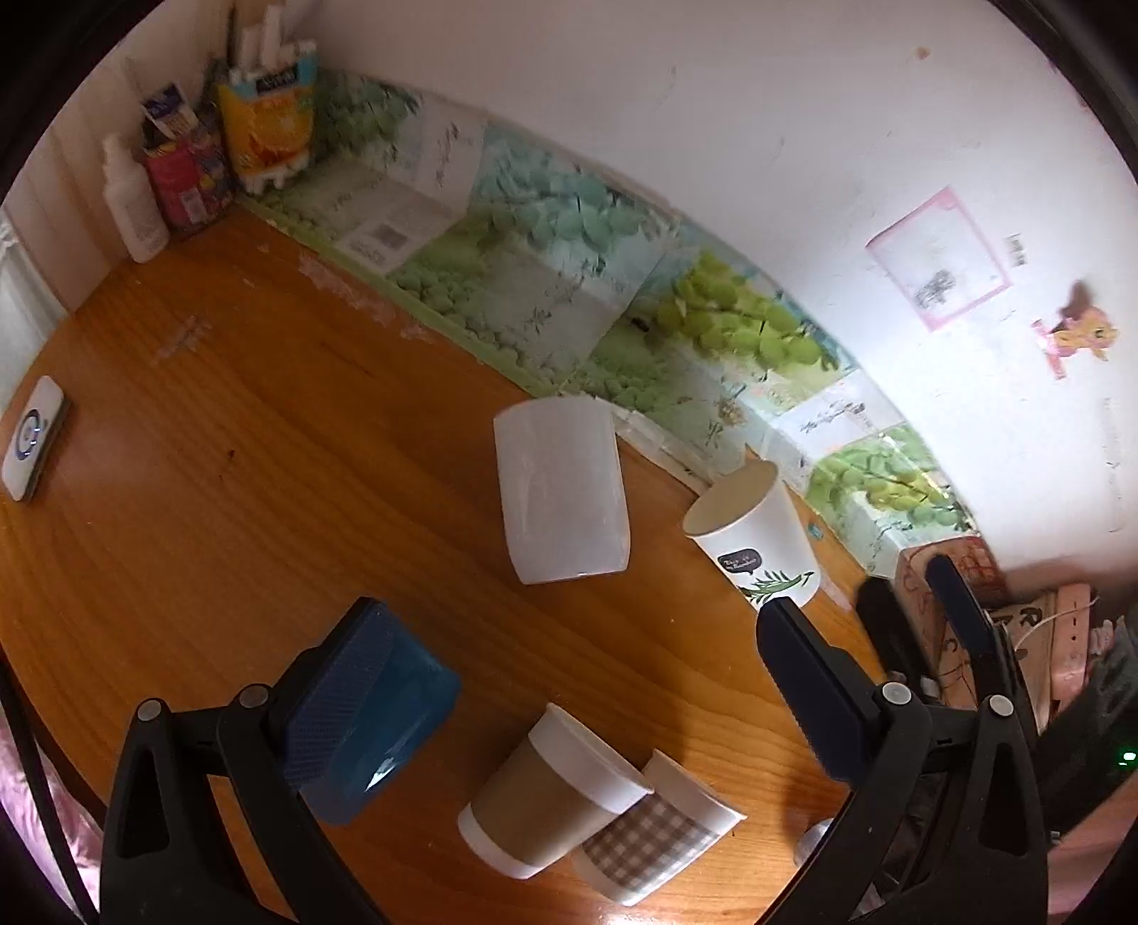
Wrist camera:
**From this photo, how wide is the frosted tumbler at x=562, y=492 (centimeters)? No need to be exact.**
6

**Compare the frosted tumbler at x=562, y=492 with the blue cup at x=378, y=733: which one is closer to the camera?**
blue cup

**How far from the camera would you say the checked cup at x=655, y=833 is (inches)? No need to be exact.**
6

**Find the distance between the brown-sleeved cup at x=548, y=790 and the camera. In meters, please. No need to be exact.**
0.16

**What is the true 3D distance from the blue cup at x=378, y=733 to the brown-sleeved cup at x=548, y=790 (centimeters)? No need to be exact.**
8

